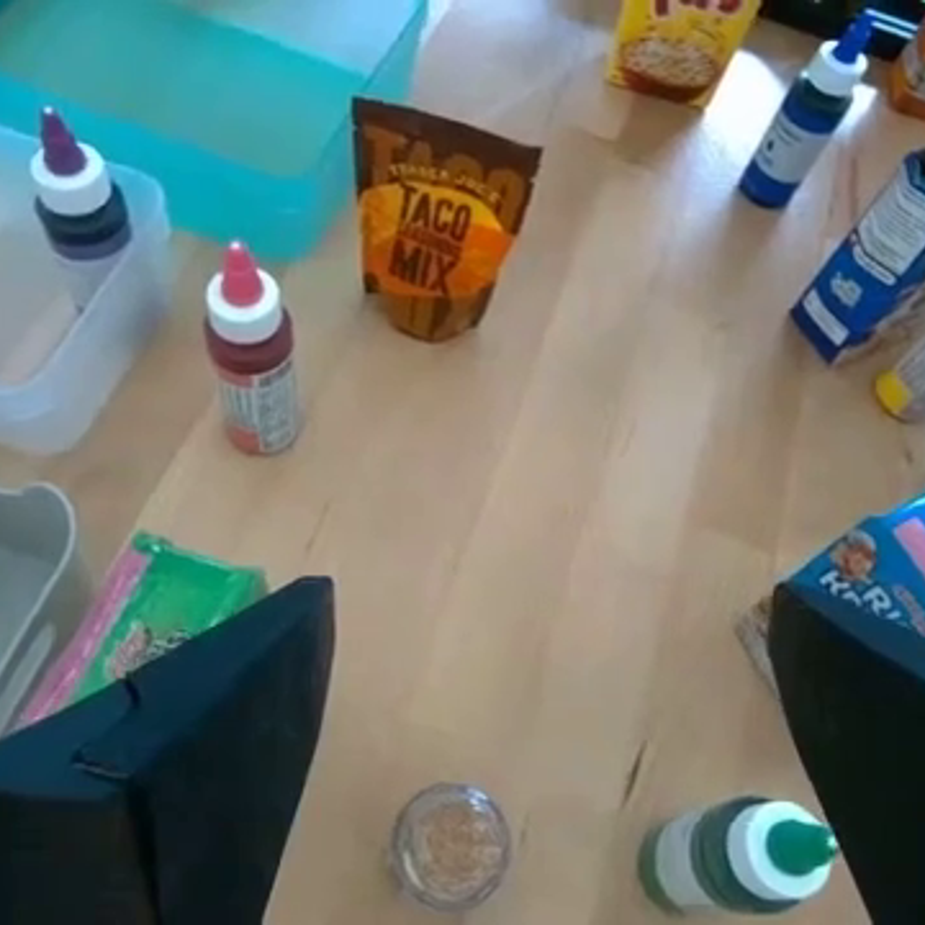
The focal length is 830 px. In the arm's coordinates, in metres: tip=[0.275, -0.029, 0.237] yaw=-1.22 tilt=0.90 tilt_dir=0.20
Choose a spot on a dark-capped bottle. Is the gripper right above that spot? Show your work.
Dark-capped bottle: at (75, 191)
Going straight down, the gripper lands at: (395, 825)
Gap right in the picture ≈ -0.144 m
Gap up in the picture ≈ 0.223 m
Picture right, in the arm's axes = (cos(yaw), sin(yaw)) = (cos(-1.22), sin(-1.22)) = (0.344, -0.939)
Picture up, in the arm's axes = (-sin(yaw), cos(yaw)) = (0.939, 0.344)
Move = gap right × picture right + gap up × picture up = -0.144 × (0.344, -0.939) + 0.223 × (0.939, 0.344) = (0.160, 0.212) m
Target = tip + move = (0.275, -0.029) + (0.160, 0.212) = (0.435, 0.183) m
Distance to move = √(0.160² + 0.212²) = 0.266 m
Lined up (within 0.02 m)? 0.266 ≥ 0.02, so no
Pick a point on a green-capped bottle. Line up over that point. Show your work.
Green-capped bottle: at (736, 862)
Going straight down, the gripper lands at: (395, 825)
Gap right in the picture ≈ 0.101 m
Gap up in the picture ≈ -0.013 m
Picture right, in the arm's axes = (cos(yaw), sin(yaw)) = (cos(-1.22), sin(-1.22)) = (0.344, -0.939)
Picture up, in the arm's axes = (-sin(yaw), cos(yaw)) = (0.939, 0.344)
Move = gap right × picture right + gap up × picture up = 0.101 × (0.344, -0.939) + (-0.013) × (0.939, 0.344) = (0.023, -0.099) m
Target = tip + move = (0.275, -0.029) + (0.023, -0.099) = (0.298, -0.128) m
Distance to move = √(0.023² + (-0.099)²) = 0.102 m
Lined up already (within 0.02 m)? 0.102 ≥ 0.02, so no
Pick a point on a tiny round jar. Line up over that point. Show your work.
Tiny round jar: at (453, 836)
Going straight down, the gripper lands at: (395, 825)
Gap right in the picture ≈ 0.018 m
Gap up in the picture ≈ -0.004 m
Picture right, in the arm's axes = (cos(yaw), sin(yaw)) = (cos(-1.22), sin(-1.22)) = (0.344, -0.939)
Picture up, in the arm's axes = (-sin(yaw), cos(yaw)) = (0.939, 0.344)
Move = gap right × picture right + gap up × picture up = 0.018 × (0.344, -0.939) + (-0.004) × (0.939, 0.344) = (0.002, -0.018) m
Target = tip + move = (0.275, -0.029) + (0.002, -0.018) = (0.277, -0.047) m
Distance to move = √(0.002² + (-0.018)²) = 0.018 m
Lined up already (within 0.02 m)? 0.018 < 0.02, so yes
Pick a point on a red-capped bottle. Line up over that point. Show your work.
Red-capped bottle: at (247, 363)
Going straight down, the gripper lands at: (395, 825)
Gap right in the picture ≈ -0.069 m
Gap up in the picture ≈ 0.164 m
Picture right, in the arm's axes = (cos(yaw), sin(yaw)) = (cos(-1.22), sin(-1.22)) = (0.344, -0.939)
Picture up, in the arm's axes = (-sin(yaw), cos(yaw)) = (0.939, 0.344)
Move = gap right × picture right + gap up × picture up = -0.069 × (0.344, -0.939) + 0.164 × (0.939, 0.344) = (0.130, 0.121) m
Target = tip + move = (0.275, -0.029) + (0.130, 0.121) = (0.405, 0.092) m
Distance to move = √(0.130² + 0.121²) = 0.178 m
Lined up already (within 0.02 m)? 0.178 ≥ 0.02, so no
